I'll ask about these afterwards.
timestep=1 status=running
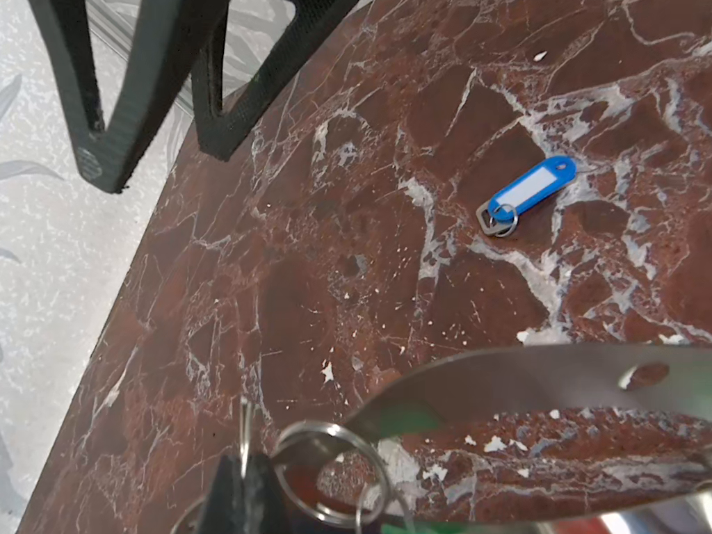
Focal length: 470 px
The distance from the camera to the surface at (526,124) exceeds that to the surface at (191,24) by 23 centimeters.
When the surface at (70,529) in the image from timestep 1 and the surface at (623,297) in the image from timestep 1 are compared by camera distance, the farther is the surface at (70,529) in the image from timestep 1.
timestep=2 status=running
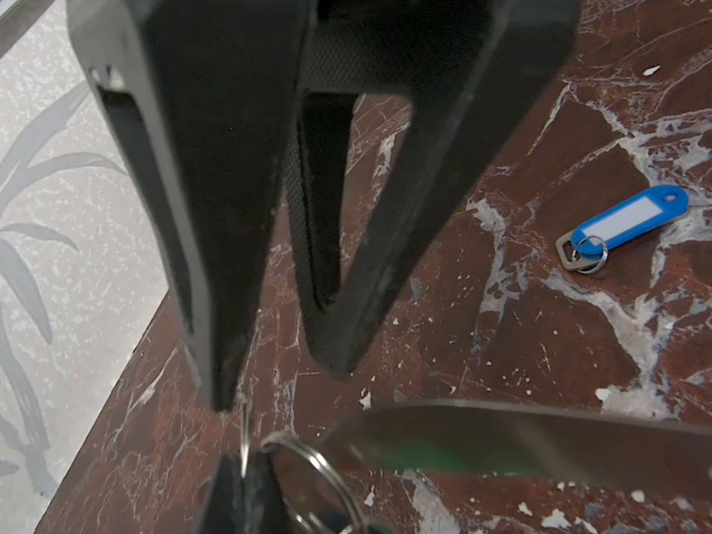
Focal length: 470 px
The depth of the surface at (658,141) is 28 centimeters.
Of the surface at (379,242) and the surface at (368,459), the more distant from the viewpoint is the surface at (368,459).
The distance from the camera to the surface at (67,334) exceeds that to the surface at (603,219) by 28 centimeters.
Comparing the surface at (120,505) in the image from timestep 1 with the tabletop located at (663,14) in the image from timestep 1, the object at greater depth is the surface at (120,505) in the image from timestep 1.
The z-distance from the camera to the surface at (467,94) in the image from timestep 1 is 37 centimeters.
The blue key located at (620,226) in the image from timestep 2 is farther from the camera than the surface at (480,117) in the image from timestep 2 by 18 centimeters.
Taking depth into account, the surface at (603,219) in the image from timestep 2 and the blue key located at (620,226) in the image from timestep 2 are 1 centimeter apart.
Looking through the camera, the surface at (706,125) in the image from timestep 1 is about 26 centimeters away.
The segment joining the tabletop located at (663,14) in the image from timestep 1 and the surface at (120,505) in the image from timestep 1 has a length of 50 centimeters.
